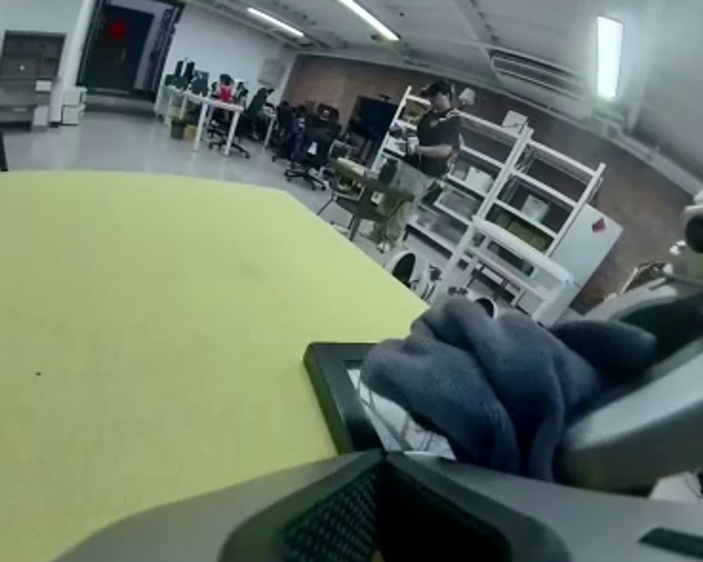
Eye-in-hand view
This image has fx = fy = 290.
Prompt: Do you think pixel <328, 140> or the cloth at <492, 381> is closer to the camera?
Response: the cloth at <492, 381>

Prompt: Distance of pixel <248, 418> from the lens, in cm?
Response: about 11.8 cm

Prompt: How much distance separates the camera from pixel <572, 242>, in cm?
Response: about 278.8 cm

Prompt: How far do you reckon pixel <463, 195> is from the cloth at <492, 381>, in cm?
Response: about 420.8 cm

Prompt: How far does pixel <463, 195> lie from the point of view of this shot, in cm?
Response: about 379.9 cm

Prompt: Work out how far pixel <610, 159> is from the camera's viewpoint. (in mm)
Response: about 2815 mm

